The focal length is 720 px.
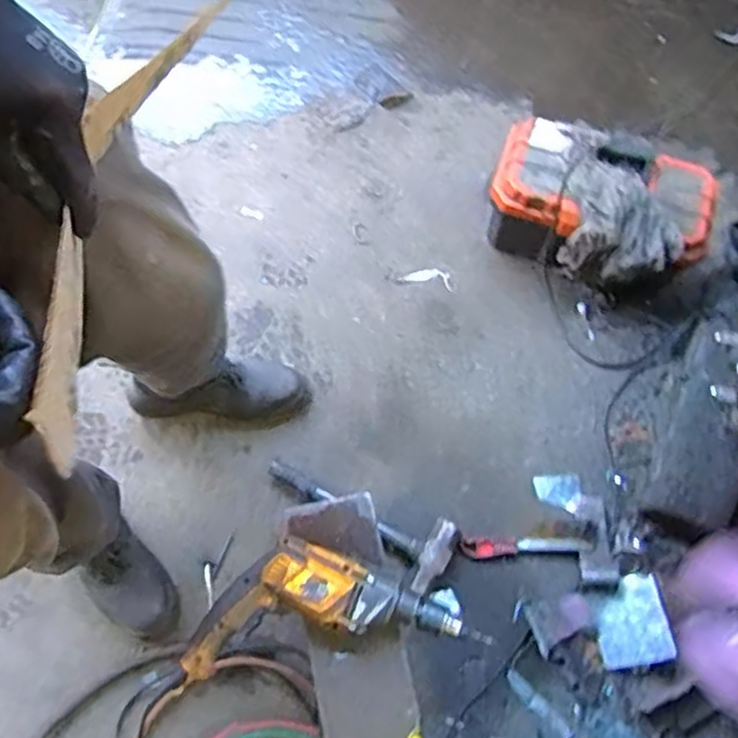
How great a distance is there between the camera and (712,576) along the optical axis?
116.4cm

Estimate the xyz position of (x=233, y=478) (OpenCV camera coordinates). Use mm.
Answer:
(-242, 196, 1288)

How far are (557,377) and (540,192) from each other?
0.354 m

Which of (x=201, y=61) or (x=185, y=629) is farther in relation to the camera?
(x=201, y=61)

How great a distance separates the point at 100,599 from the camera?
1.183 metres

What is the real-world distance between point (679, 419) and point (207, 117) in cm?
114.6

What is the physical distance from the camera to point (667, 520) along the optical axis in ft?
4.099

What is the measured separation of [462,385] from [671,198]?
504 millimetres

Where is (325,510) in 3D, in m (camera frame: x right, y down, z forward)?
(-0.061, 0.198, 1.013)

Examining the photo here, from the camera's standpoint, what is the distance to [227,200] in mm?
1497

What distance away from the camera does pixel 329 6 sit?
1697mm

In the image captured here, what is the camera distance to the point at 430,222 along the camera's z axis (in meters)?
1.496

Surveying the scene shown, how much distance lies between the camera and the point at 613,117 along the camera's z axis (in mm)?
1617

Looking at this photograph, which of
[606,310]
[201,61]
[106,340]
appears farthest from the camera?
[201,61]

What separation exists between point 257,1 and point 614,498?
135.3 centimetres

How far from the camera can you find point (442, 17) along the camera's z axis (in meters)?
1.742

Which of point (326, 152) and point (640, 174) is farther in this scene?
point (326, 152)

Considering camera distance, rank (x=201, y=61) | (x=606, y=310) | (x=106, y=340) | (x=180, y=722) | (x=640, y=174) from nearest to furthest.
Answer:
(x=106, y=340) → (x=180, y=722) → (x=640, y=174) → (x=606, y=310) → (x=201, y=61)

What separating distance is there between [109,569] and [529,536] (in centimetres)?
69.6

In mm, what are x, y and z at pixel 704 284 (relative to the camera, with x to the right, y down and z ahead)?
(709, -178, 1527)

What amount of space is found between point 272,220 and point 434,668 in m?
0.913

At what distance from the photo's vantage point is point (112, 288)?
0.637 meters

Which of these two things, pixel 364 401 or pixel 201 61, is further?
pixel 201 61
